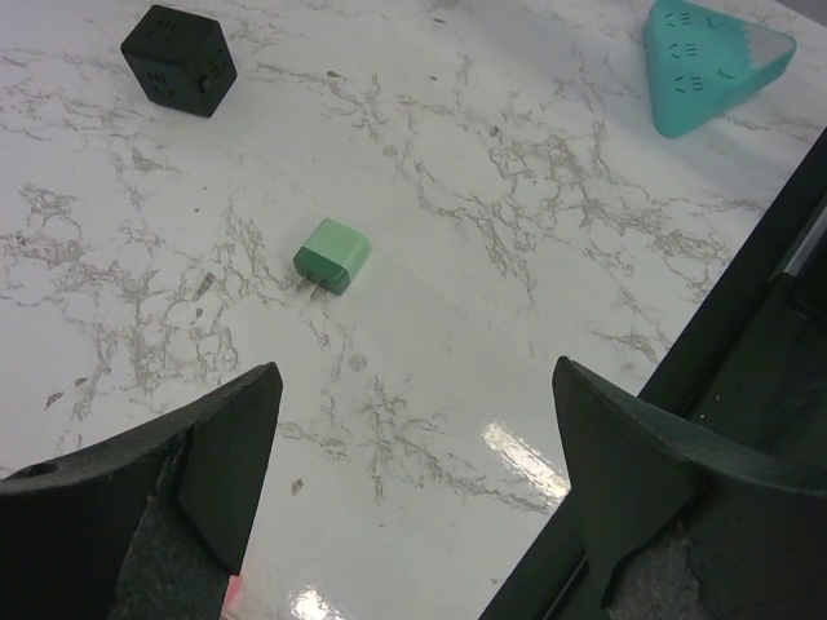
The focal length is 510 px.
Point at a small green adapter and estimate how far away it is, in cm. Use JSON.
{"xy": [331, 257], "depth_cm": 37.0}
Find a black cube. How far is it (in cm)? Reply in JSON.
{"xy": [176, 52], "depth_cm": 40.2}
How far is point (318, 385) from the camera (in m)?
0.361
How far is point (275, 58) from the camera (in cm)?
48.3
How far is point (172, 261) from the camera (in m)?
0.395
